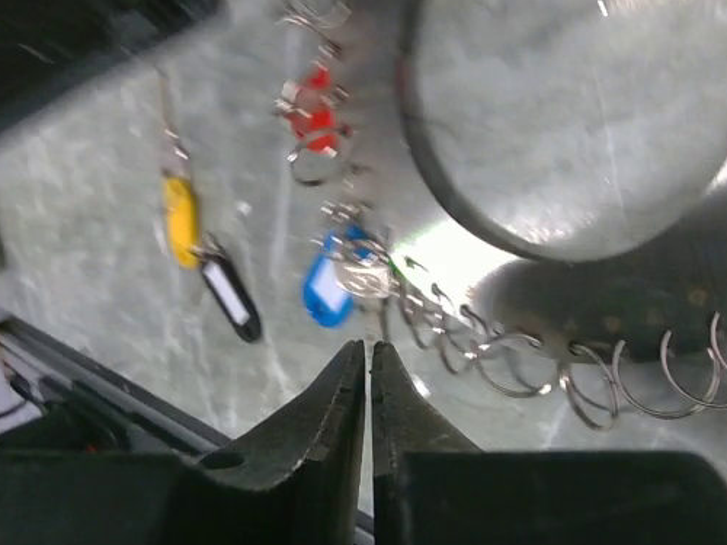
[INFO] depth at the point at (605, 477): 3 centimeters
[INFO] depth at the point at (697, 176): 12 centimeters
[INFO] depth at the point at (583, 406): 15 centimeters
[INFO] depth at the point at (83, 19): 9 centimeters
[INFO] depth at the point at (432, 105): 16 centimeters
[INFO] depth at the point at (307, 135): 20 centimeters
